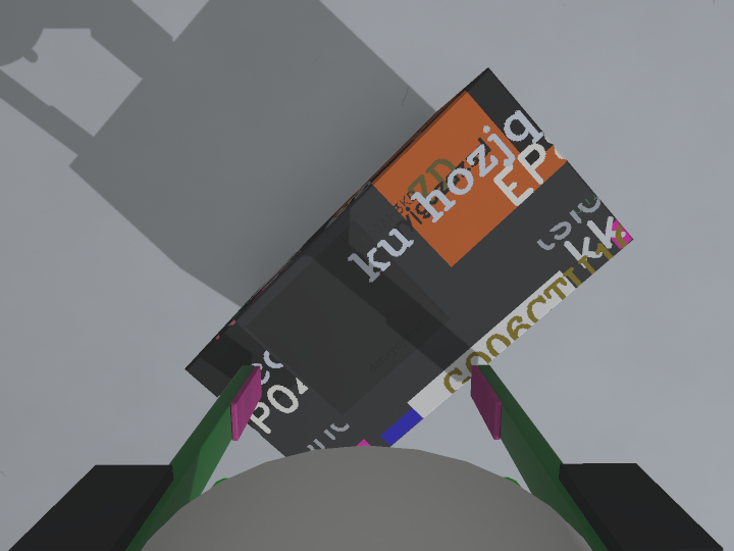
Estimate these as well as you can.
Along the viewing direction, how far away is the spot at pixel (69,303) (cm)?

24.4

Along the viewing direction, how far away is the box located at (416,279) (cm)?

13.9

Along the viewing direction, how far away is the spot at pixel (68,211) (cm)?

23.3

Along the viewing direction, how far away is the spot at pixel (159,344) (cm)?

24.9

